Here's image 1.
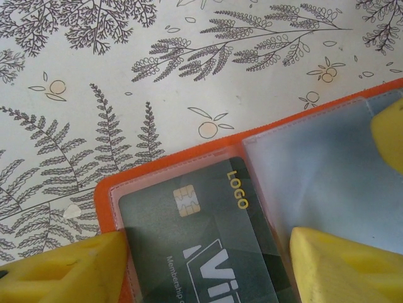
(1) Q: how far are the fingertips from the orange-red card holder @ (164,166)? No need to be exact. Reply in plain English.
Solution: The orange-red card holder @ (164,166) lies roughly 35 mm from the fingertips.
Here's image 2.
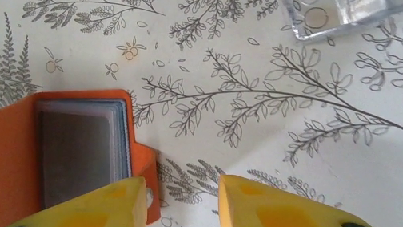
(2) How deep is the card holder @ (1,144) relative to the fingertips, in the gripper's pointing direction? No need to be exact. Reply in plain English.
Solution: In the gripper's forward direction, the gap from the tips to the card holder @ (1,144) measures 60 mm.
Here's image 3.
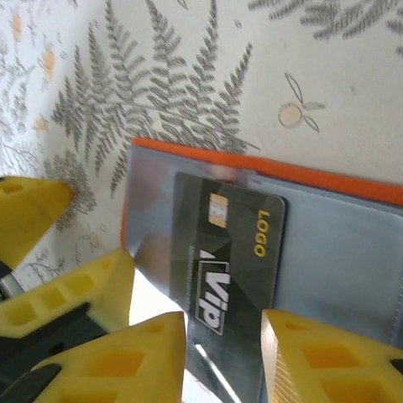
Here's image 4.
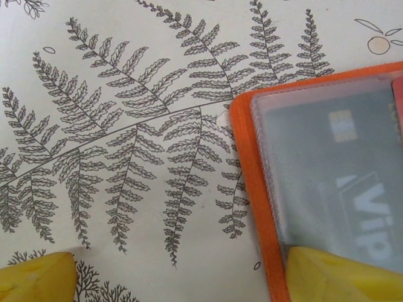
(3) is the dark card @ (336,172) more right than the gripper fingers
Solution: Yes
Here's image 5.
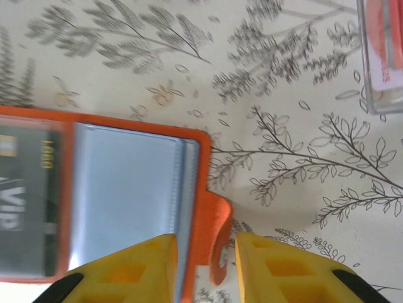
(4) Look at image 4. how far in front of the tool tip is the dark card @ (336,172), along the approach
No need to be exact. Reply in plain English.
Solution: The axial distance from the jaws to the dark card @ (336,172) is 18 mm.
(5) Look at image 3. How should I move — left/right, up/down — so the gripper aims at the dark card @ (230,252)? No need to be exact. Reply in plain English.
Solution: The horizontal and vertical correction to target the dark card @ (230,252) is 3 mm right and 1 mm up.
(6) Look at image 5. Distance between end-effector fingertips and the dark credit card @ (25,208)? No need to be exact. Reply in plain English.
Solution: Measured at the fingertips, my distance to the dark credit card @ (25,208) is 109 mm.
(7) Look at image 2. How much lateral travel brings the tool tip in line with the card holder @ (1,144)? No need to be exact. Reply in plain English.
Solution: The left/right displacement of the card holder @ (1,144) relative to the tool tip is 92 mm left.
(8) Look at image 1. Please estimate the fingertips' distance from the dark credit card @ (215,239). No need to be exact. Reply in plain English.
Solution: The separation between the fingertips and the dark credit card @ (215,239) measures 3 mm.
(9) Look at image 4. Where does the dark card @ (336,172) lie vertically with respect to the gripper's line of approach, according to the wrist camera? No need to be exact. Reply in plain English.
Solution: From the hand camera's perspective, the dark card @ (336,172) is offset from the gripper centerline by 24 mm up.
